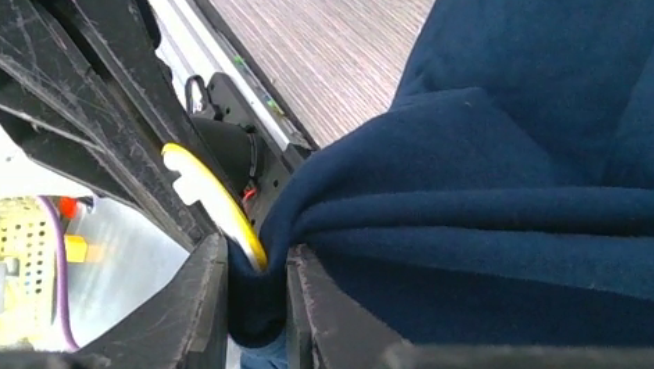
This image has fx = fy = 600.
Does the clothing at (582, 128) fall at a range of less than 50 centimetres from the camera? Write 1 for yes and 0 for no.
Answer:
1
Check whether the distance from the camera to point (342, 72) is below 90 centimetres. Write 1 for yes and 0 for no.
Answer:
1
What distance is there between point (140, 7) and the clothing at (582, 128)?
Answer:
20.5 centimetres
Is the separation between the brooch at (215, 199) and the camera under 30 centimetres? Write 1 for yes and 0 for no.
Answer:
1
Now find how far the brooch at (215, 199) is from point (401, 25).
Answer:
28.3 centimetres
